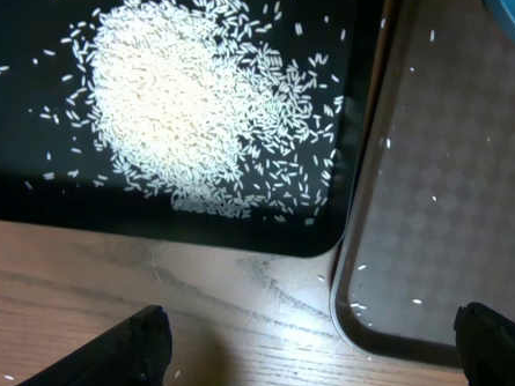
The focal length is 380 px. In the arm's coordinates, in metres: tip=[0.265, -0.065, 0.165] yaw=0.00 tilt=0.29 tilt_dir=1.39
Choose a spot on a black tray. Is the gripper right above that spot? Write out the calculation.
Black tray: pixel (476, 191)
Going straight down, the gripper lands at: (295, 198)
Error right in the picture ≈ 0.129 m
Error up in the picture ≈ 0.005 m
Picture right, in the arm's axes = (cos(yaw), sin(yaw)) = (cos(0.00), sin(0.00)) = (1.000, 0.000)
Picture up, in the arm's axes = (-sin(yaw), cos(yaw)) = (0.000, 1.000)
Move = error right × picture right + error up × picture up = 0.129 × (1.000, 0.000) + 0.005 × (0.000, 1.000) = (0.129, 0.005) m
Goal = tip + move = (0.265, -0.065) + (0.129, 0.005) = (0.394, -0.060) m
Length of the move = √(0.129² + 0.005²) = 0.129 m
Lined up (within 0.02 m)? 0.129 ≥ 0.02, so no
